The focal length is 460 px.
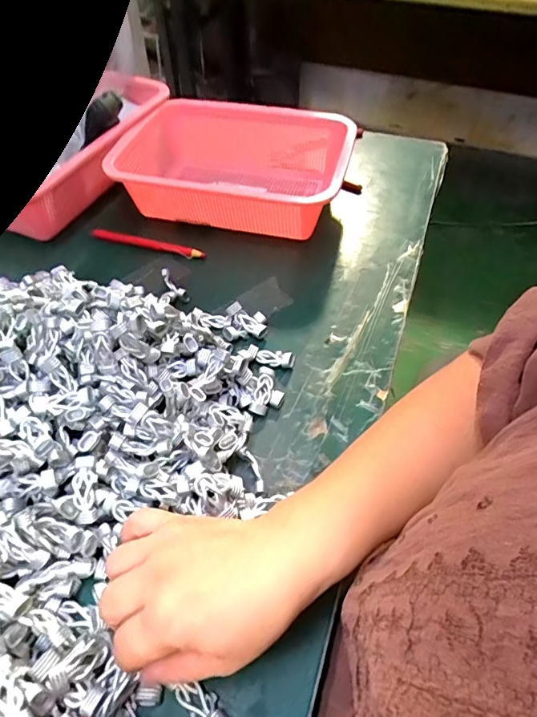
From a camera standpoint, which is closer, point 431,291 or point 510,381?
point 510,381

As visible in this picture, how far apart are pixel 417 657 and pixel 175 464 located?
0.221 m

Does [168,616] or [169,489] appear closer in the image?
[168,616]

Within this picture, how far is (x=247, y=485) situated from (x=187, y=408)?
80 millimetres

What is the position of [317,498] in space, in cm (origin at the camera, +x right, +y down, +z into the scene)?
(2.9, 8.2, 26.8)

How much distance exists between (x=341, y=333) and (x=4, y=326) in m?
0.297

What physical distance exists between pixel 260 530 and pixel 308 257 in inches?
13.13

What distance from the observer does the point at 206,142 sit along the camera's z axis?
614mm

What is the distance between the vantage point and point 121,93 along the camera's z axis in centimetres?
61.7

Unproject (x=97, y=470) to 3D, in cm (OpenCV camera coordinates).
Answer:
(-12.5, 8.1, 33.4)

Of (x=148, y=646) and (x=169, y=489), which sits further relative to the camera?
(x=169, y=489)

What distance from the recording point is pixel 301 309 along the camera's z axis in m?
0.473

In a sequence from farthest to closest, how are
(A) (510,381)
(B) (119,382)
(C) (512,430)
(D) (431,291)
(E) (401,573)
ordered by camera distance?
(D) (431,291) → (B) (119,382) → (A) (510,381) → (C) (512,430) → (E) (401,573)

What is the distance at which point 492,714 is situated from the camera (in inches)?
5.81

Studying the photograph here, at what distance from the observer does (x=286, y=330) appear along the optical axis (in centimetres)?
45.0

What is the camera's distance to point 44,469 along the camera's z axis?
0.333 meters

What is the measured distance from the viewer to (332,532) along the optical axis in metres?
0.255

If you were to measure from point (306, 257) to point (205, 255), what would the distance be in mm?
114

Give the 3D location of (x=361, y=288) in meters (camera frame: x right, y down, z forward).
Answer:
(0.097, -0.074, 0.481)

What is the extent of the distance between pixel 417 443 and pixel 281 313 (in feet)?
0.720

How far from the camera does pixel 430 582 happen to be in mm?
186

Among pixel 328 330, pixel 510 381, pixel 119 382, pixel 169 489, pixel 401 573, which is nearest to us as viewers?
pixel 401 573

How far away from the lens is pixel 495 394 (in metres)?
0.258
